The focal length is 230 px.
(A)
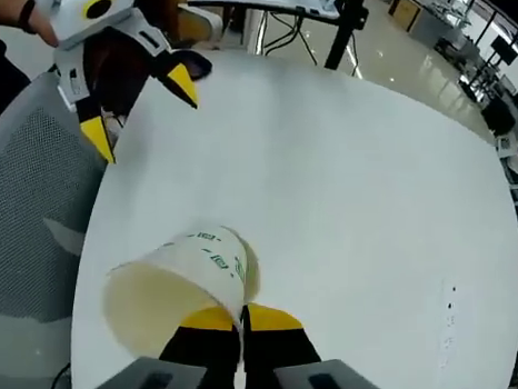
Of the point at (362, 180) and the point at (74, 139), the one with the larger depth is the point at (362, 180).
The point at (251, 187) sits 315 mm from the camera.
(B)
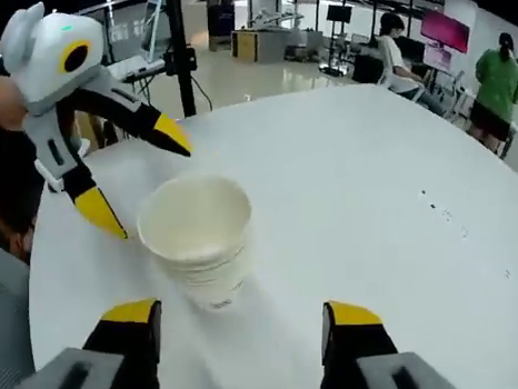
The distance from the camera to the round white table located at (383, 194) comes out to 339 mm.
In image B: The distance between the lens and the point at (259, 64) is 4152 mm.
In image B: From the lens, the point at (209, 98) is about 2673 mm away.
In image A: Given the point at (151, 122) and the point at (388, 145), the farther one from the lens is the point at (388, 145).
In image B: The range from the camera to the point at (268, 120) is 520 mm.
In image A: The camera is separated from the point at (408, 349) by 253 mm.
